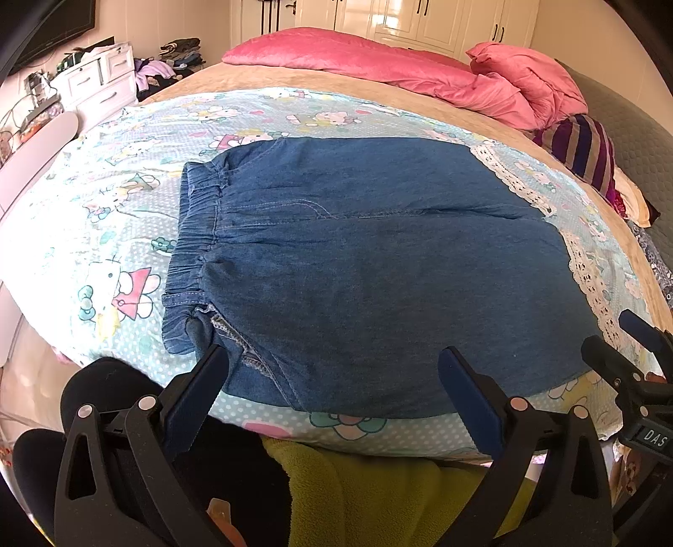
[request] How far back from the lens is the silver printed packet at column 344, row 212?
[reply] silver printed packet not found
[request] Find a tan bed. Give the pixel, then the depth in inches.
[reply] column 252, row 80, 24.3 inches
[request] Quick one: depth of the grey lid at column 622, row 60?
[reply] no grey lid in this image
